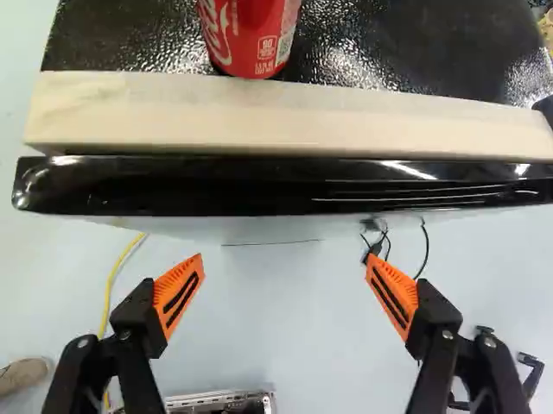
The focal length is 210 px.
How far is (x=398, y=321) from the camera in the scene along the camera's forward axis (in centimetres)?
13.1

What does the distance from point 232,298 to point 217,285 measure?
0.288 ft

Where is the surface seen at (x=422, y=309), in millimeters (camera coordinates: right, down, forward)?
(78, 53, 115)

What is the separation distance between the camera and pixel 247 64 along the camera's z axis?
140 mm

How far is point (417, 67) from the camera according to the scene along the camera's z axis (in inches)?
7.22

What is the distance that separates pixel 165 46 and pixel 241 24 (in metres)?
0.080

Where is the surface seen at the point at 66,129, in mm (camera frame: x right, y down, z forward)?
(-137, -53, 126)

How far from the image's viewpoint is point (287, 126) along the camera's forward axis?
5.87 inches

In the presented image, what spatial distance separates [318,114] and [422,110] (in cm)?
9.2

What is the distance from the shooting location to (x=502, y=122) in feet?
0.596

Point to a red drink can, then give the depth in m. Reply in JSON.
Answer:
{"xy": [252, 36], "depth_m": 0.119}

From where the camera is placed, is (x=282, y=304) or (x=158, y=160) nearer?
(x=158, y=160)

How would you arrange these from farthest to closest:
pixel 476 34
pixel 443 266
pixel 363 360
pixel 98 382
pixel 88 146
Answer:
pixel 443 266
pixel 363 360
pixel 476 34
pixel 88 146
pixel 98 382

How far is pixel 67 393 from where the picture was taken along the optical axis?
7.8cm

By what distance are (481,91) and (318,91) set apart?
0.166m

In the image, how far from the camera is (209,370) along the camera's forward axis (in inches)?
31.52

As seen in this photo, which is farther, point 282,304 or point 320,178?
point 282,304

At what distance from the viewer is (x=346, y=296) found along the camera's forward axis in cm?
95.6
